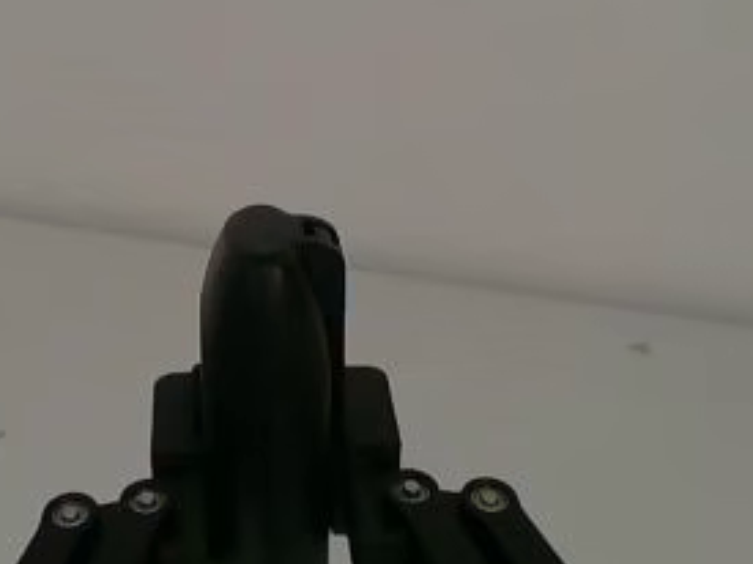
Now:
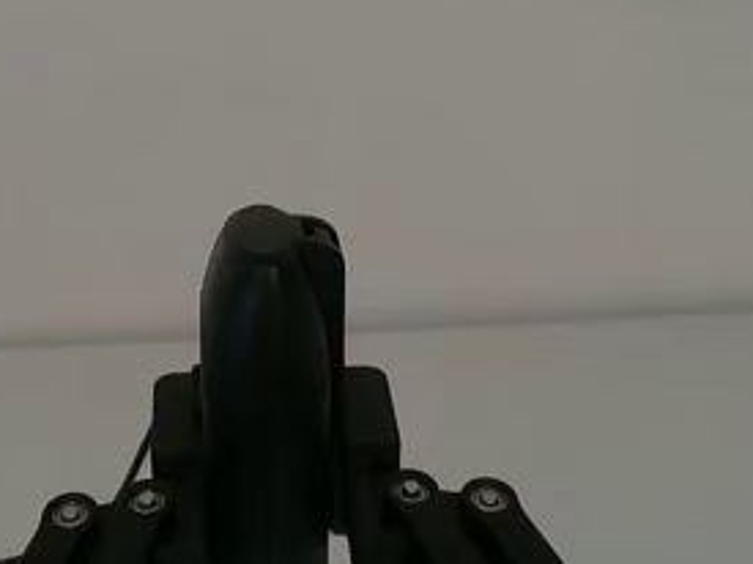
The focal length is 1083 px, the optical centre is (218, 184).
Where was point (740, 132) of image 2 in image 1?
[513, 100]
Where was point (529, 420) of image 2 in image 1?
hidden
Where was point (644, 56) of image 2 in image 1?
out of view
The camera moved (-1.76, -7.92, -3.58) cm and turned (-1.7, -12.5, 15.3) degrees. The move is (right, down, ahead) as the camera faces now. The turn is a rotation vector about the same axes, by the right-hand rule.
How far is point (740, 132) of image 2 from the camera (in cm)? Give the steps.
Match in image 1: (513, 100)
Lens distortion: small
Without the rotation = (513, 100) rotated by (1.7, 12.5, -15.3) degrees = (745, -56)
Parallax in y = -56 - 132 = -188 px
Pixels from centre = -56 - 184 = -240 px
Depth = (focal length * move down - pixels from centre * move ahead) / parallax = (1083 * (-7.92) - (-240) * (-3.58)) / (-188) = (-8577.36 - 859.2) / (-188) = -9436.56 / (-188) = 50.2 cm
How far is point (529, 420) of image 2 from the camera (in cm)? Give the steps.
Match in image 1: hidden, so can't triangulate
Depth ≈ 51.0 cm
